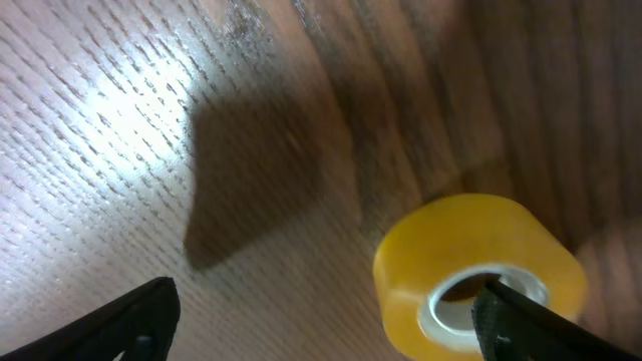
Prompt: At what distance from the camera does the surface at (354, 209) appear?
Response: ~93 millimeters.

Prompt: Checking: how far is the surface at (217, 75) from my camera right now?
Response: ~75 millimeters.

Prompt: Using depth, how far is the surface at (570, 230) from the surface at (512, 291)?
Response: ~34 millimeters.

